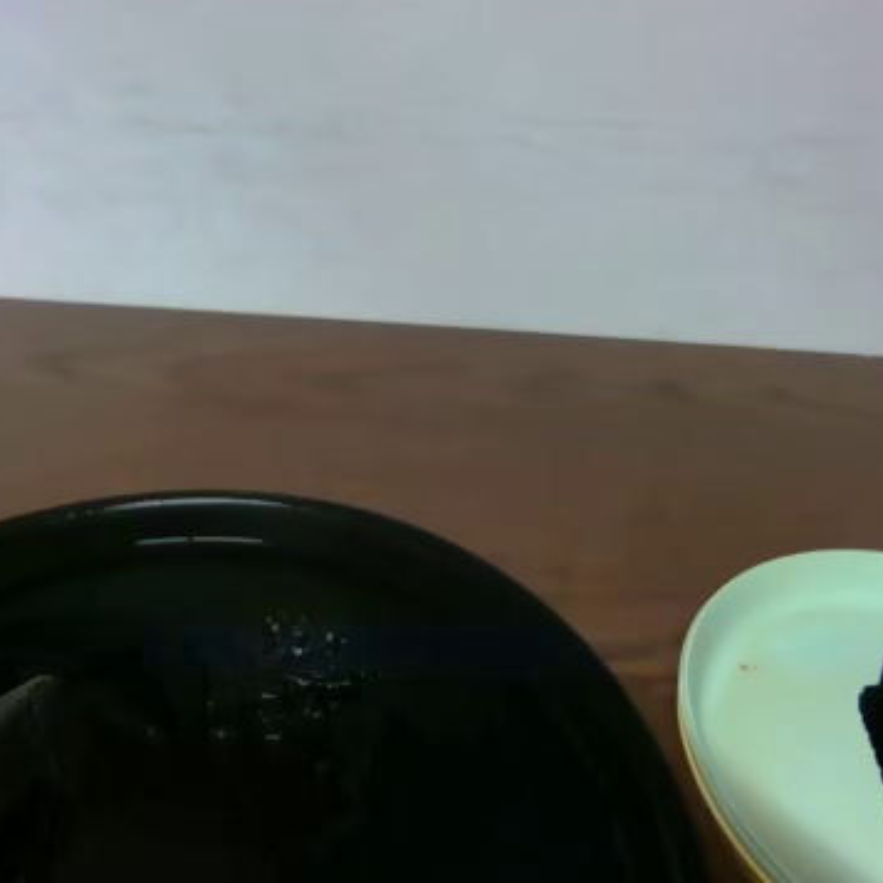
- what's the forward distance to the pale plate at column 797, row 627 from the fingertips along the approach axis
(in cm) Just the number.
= 19.6
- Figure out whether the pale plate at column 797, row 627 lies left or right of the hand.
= right
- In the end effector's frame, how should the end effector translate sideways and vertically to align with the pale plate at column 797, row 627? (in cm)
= right by 14.1 / down by 13.8
